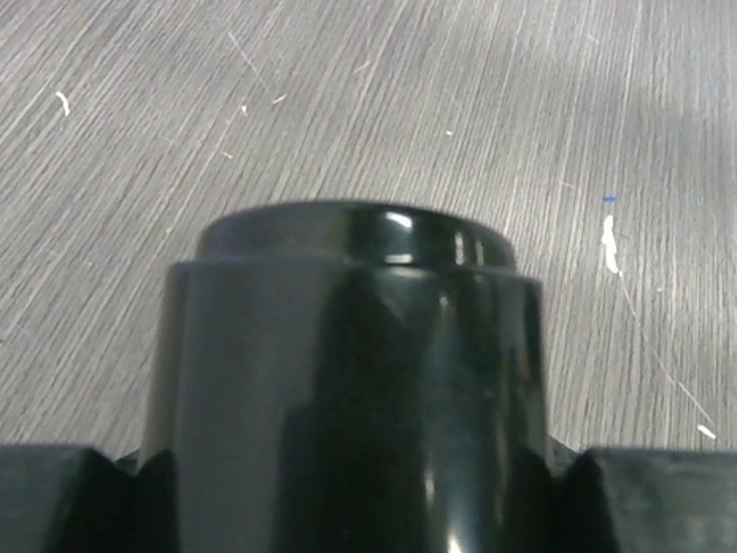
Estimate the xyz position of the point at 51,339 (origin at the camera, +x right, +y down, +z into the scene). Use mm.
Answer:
(-107, 21, 210)

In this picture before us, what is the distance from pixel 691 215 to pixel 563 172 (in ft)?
0.238

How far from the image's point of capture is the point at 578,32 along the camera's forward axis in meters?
0.358

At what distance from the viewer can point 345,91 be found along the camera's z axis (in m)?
0.293

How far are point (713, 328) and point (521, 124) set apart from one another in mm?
132

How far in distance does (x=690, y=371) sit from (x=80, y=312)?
249 millimetres

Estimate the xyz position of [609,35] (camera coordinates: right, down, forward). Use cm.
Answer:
(14.2, -14.2, 36.5)

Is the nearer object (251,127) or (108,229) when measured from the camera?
(108,229)

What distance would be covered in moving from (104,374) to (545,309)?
17.6 cm

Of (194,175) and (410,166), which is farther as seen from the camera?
(410,166)

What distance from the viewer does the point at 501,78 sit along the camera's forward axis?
32.4 cm

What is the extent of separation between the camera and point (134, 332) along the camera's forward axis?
0.714ft

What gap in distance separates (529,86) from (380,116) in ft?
0.297

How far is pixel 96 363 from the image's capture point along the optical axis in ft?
0.689

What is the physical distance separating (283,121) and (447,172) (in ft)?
0.254

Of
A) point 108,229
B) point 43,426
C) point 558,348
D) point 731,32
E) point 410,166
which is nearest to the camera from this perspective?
point 43,426

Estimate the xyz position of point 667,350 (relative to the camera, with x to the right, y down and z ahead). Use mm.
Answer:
(132, 32, 273)

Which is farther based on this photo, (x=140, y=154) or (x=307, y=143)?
(x=307, y=143)

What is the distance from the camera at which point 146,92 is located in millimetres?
263

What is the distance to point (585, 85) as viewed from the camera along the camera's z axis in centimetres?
33.9

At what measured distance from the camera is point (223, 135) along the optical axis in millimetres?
264

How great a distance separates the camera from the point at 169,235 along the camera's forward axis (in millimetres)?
237

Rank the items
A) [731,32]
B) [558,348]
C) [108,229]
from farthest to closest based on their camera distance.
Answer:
[731,32]
[558,348]
[108,229]
